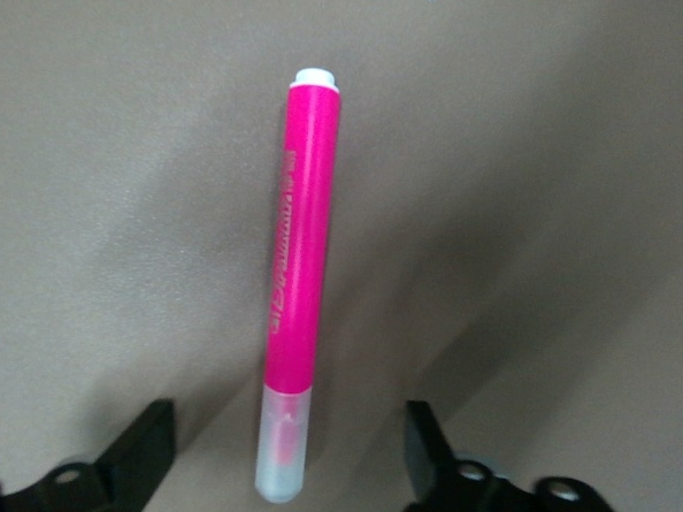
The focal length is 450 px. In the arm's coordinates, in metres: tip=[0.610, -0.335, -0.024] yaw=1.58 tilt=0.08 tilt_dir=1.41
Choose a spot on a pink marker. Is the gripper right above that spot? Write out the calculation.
Pink marker: pixel (313, 102)
Going straight down, the gripper lands at: (290, 415)
Offset right in the picture ≈ 0.009 m
Offset up in the picture ≈ 0.106 m
Picture right, in the arm's axes = (cos(yaw), sin(yaw)) = (cos(1.58), sin(1.58)) = (-0.009, 1.000)
Picture up, in the arm's axes = (-sin(yaw), cos(yaw)) = (-1.000, -0.009)
Move = offset right · picture right + offset up · picture up = 0.009 · (-0.009, 1.000) + 0.106 · (-1.000, -0.009) = (-0.106, 0.008) m
New position = tip + move = (0.610, -0.335) + (-0.106, 0.008) = (0.504, -0.327) m
Length of the move = √((-0.106)² + 0.008²) = 0.106 m
Lined up (within 0.02 m)? 0.106 ≥ 0.02, so no
